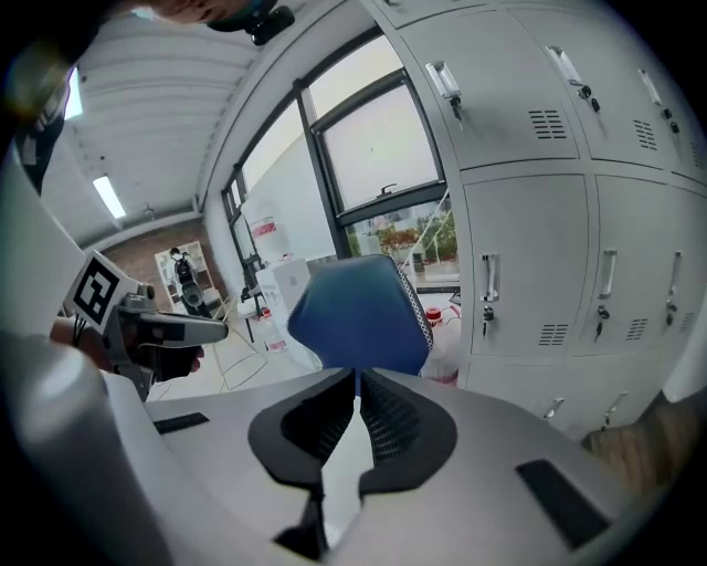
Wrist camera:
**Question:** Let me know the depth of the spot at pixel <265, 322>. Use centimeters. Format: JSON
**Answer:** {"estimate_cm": 134.7}

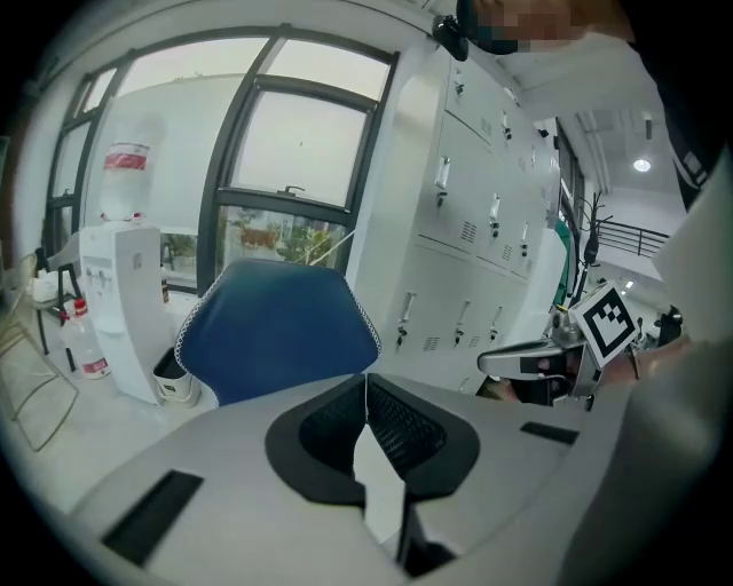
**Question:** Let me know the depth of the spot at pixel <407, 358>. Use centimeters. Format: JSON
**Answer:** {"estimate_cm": 64.9}

